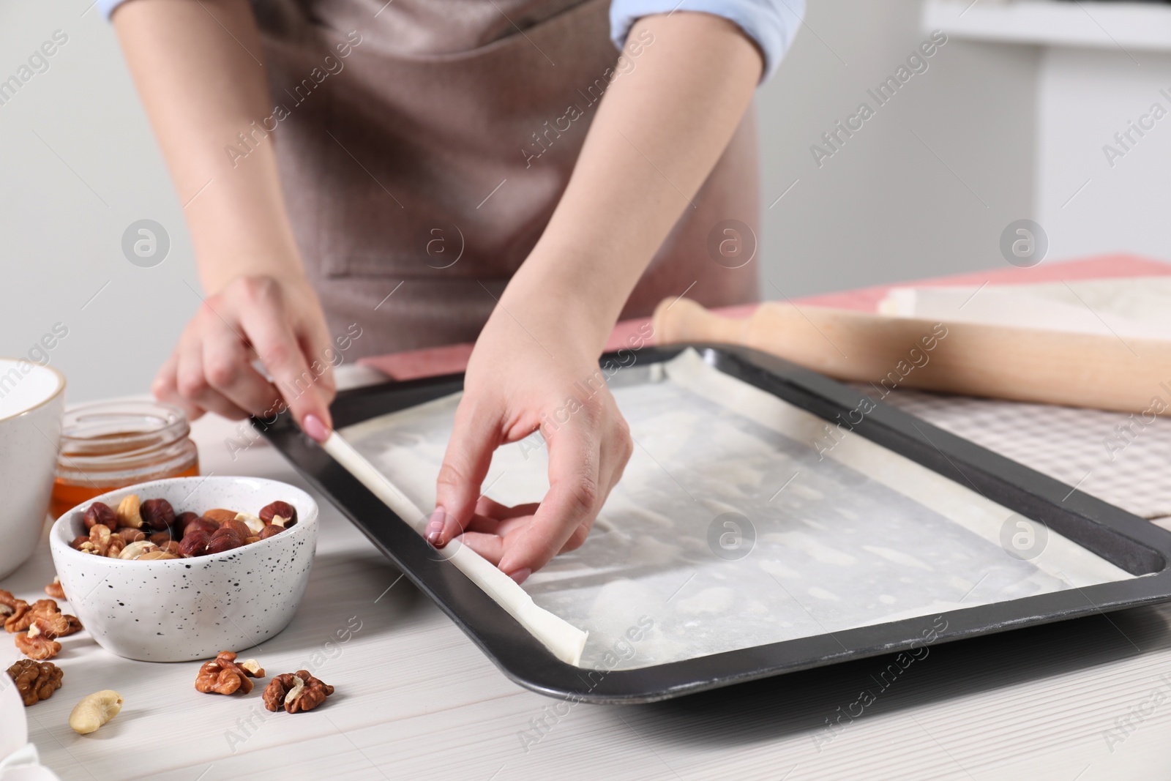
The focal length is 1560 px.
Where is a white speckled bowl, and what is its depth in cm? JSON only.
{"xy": [190, 585], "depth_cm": 62.3}
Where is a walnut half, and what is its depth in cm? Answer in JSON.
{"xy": [227, 675], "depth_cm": 62.0}
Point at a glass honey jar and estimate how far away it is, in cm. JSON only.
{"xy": [120, 449], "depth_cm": 76.4}
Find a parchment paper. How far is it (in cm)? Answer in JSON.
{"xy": [774, 514], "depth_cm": 75.9}
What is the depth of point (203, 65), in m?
0.951
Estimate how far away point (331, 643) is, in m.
0.659
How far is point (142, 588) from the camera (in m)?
0.622
